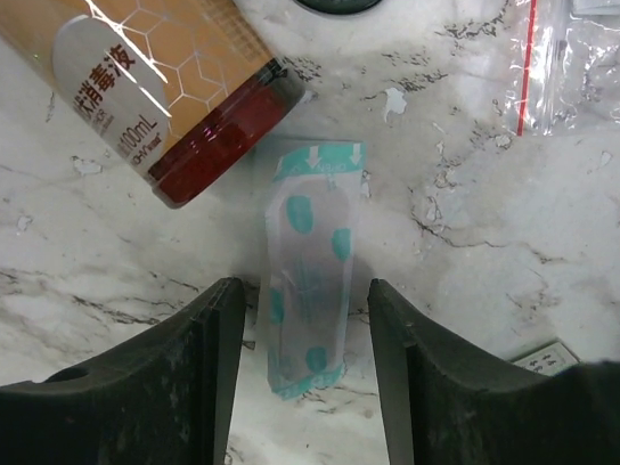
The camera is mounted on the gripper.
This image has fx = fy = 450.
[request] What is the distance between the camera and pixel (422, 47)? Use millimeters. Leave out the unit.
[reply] 124
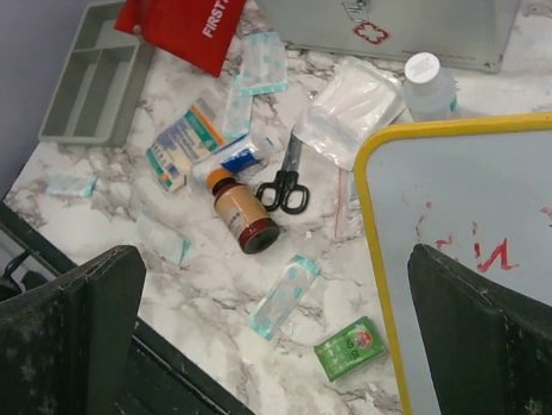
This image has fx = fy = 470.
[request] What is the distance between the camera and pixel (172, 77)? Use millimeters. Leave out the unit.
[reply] 644
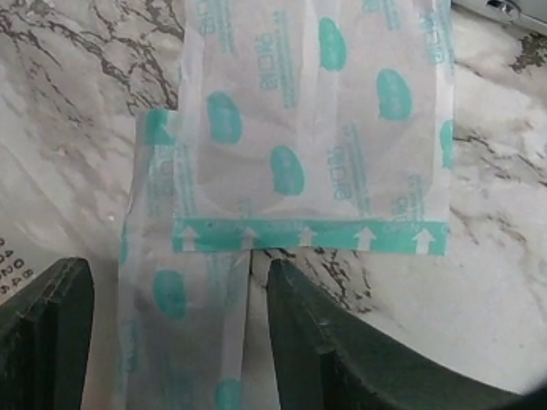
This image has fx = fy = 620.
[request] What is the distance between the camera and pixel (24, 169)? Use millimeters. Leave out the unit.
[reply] 153
